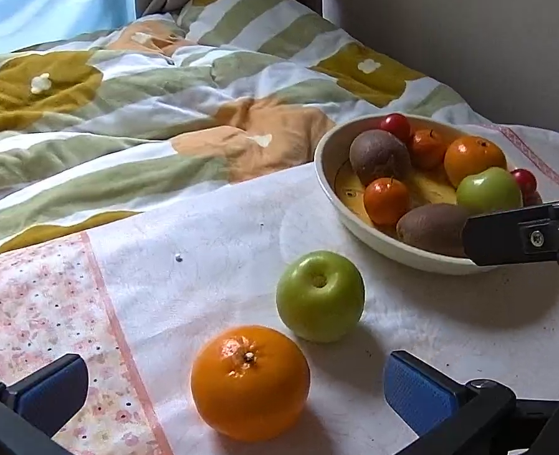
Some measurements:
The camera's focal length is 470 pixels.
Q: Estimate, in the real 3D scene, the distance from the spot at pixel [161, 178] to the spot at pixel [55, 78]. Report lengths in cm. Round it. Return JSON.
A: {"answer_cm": 39}
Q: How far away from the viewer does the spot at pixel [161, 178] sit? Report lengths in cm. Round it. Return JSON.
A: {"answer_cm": 66}
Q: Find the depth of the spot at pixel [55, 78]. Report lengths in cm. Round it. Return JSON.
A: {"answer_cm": 81}
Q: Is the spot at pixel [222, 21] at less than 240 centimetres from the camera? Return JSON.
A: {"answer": true}
